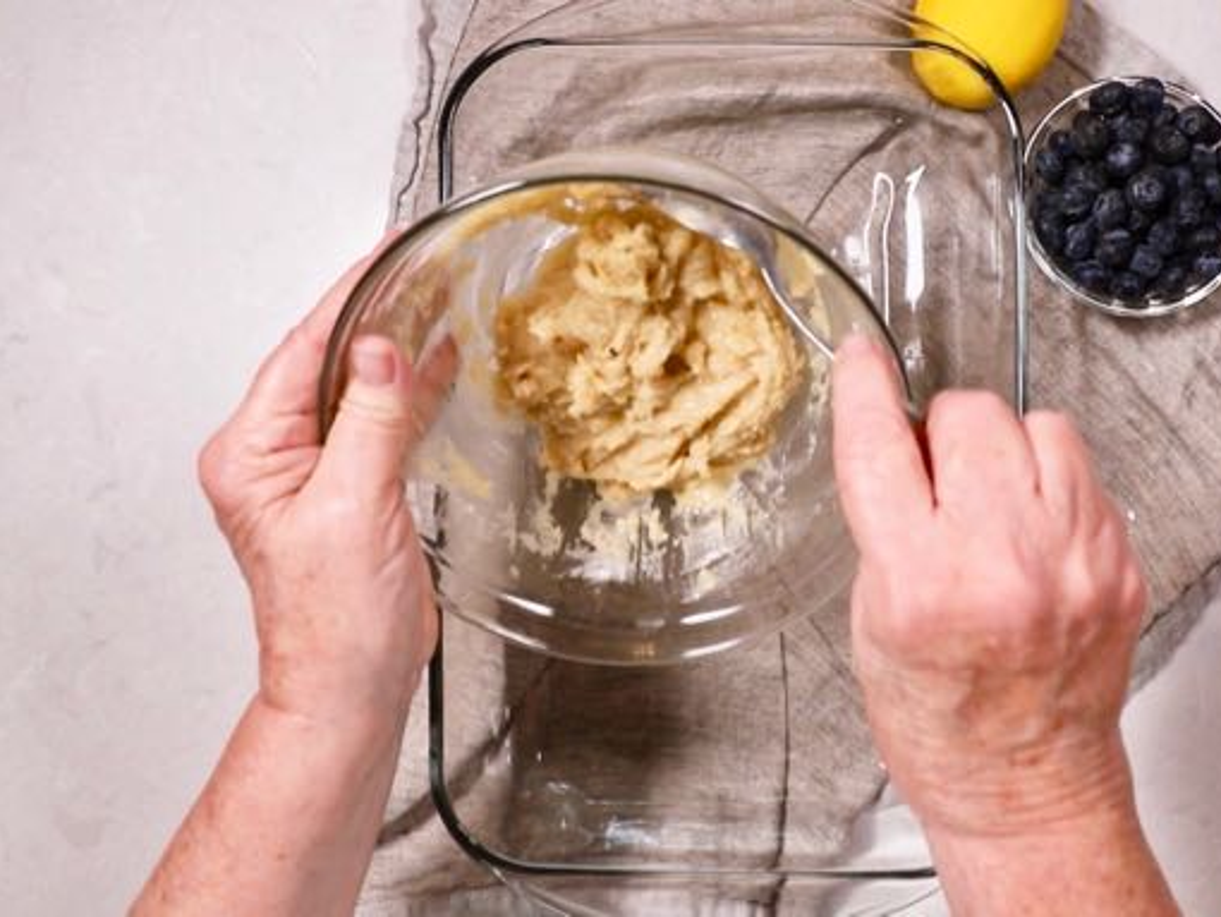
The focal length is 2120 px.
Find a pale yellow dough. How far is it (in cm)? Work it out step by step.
Pixel: (645, 353)
Endpoints: (532, 281), (772, 434)
Apparent span = √((772 − 532)² + (434 − 281)²) = 285 px
Physical span ≈ 11.5 cm
Depth = focal length × physical span / apparent span = 2120 × 11.5 / 285 = 85.5 cm
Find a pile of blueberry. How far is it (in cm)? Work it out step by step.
Pixel: (1138, 195)
Endpoints: (1109, 82), (1164, 300)
Apparent span = √((1164 − 1109)² + (300 − 82)²) = 225 px
Physical span ≈ 10.1 cm
Depth = focal length × physical span / apparent span = 2120 × 10.1 / 225 = 95.2 cm
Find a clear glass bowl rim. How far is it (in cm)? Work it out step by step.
Pixel: (1107, 300)
Endpoints: (1114, 77), (1162, 314)
Apparent span = √((1162 − 1114)² + (314 − 77)²) = 242 px
Physical span ≈ 11.2 cm
Depth = focal length × physical span / apparent span = 2120 × 11.2 / 242 = 98.1 cm
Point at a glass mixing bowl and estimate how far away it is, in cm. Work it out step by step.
Pixel: (570, 527)
Endpoints: (436, 211), (748, 638)
Apparent span = √((748 − 436)² + (638 − 211)²) = 529 px
Physical span ≈ 22.0 cm
Depth = focal length × physical span / apparent span = 2120 × 22.0 / 529 = 88.2 cm
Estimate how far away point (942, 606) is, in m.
0.752
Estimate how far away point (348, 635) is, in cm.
80.2
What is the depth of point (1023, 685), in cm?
77.0
